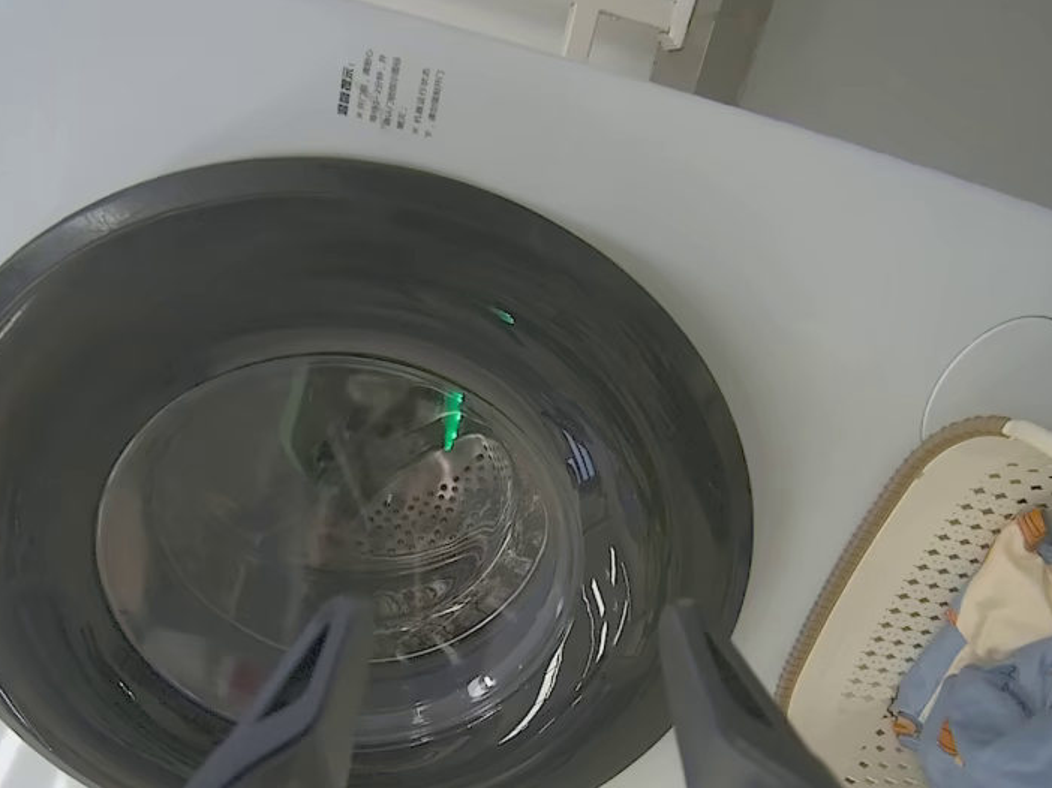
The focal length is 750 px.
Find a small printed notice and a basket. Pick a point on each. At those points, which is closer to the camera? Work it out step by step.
Small printed notice: pixel (390, 86), depth ≈ 33.7 cm
Basket: pixel (989, 468), depth ≈ 43.1 cm
Depths: 33.7 < 43.1
Closer: small printed notice
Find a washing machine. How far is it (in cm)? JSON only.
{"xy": [243, 303], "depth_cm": 35.0}
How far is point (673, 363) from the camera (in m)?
0.371
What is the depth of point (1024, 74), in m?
0.567
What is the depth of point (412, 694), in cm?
53.8
